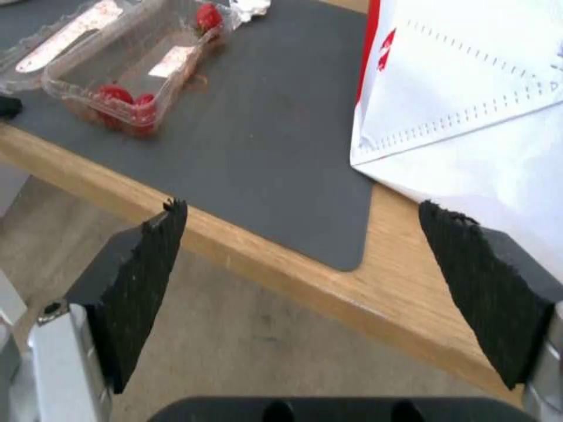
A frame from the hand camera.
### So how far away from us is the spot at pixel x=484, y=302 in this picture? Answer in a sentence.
The spot at pixel x=484, y=302 lies at roughly 8.9 centimetres from the camera.

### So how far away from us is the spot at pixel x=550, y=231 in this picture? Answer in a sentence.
The spot at pixel x=550, y=231 lies at roughly 18.6 centimetres from the camera.

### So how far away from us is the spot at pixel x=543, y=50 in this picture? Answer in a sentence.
The spot at pixel x=543, y=50 lies at roughly 15.0 centimetres from the camera.

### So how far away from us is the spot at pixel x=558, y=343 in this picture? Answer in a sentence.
The spot at pixel x=558, y=343 lies at roughly 6.9 centimetres from the camera.

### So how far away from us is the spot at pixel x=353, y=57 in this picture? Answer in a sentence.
The spot at pixel x=353, y=57 lies at roughly 37.9 centimetres from the camera.

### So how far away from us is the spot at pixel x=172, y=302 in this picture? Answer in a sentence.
The spot at pixel x=172, y=302 lies at roughly 99.0 centimetres from the camera.

